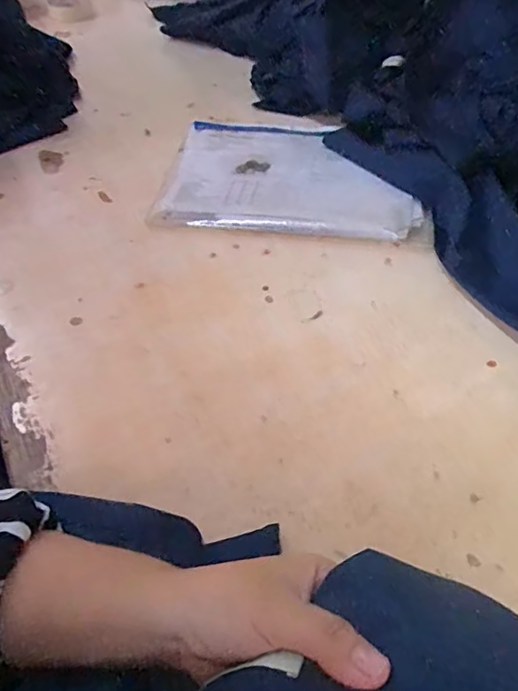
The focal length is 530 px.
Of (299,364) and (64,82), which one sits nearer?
(299,364)

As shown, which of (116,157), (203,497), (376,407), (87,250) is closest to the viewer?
(203,497)

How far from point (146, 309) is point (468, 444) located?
32.5 cm

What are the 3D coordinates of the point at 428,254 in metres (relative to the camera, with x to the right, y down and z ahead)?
(0.189, -0.102, 0.596)

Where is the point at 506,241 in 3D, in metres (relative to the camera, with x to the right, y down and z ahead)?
(0.270, -0.113, 0.582)

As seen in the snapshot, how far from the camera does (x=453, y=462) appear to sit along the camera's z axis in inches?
16.83

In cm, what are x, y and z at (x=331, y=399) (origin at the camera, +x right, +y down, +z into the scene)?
(6.3, 4.7, 46.7)

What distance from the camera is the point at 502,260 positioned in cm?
56.7

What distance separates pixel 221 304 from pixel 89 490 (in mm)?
230

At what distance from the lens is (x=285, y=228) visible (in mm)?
618

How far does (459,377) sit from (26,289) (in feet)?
1.439

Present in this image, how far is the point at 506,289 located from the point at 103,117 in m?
0.655

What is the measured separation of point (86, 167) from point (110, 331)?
32.2 centimetres

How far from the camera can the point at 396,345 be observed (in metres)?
0.505

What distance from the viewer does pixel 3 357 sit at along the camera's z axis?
0.495m

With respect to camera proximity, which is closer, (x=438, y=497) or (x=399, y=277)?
(x=438, y=497)

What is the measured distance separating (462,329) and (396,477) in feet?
0.610

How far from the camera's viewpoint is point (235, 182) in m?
0.667

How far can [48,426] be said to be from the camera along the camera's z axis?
1.448 feet

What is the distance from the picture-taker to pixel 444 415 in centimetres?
46.0

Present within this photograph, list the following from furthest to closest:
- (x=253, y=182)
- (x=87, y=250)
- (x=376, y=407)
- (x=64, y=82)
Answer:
1. (x=64, y=82)
2. (x=253, y=182)
3. (x=87, y=250)
4. (x=376, y=407)

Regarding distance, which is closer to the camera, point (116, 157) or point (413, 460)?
point (413, 460)

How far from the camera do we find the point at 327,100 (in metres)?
0.830
